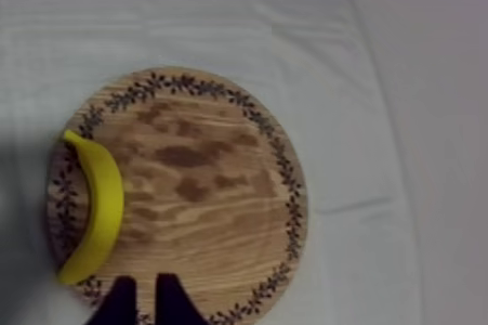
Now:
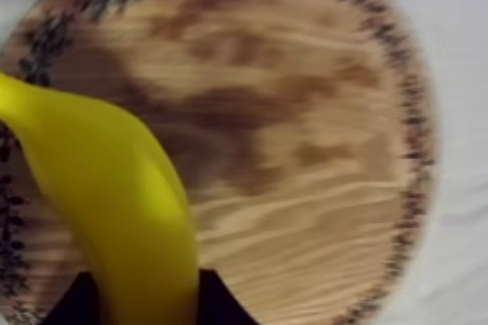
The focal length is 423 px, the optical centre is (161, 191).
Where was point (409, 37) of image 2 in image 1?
[270, 119]
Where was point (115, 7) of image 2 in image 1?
[121, 106]
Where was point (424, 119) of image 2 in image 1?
[288, 162]
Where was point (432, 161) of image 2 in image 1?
[299, 185]
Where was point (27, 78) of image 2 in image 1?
[82, 134]
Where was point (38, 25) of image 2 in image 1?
[88, 111]
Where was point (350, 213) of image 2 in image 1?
[253, 216]
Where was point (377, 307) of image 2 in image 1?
[286, 278]
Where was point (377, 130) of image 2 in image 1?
[260, 169]
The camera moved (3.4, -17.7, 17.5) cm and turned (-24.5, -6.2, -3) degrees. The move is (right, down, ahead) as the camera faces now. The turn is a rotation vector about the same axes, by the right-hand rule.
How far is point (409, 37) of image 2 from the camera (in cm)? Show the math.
In image 1: (270, 119)
Lens distortion: too large to triangulate
Depth ≈ 22.2 cm
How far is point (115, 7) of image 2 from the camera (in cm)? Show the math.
In image 1: (121, 106)
Lens distortion: too large to triangulate
Depth ≈ 18.8 cm
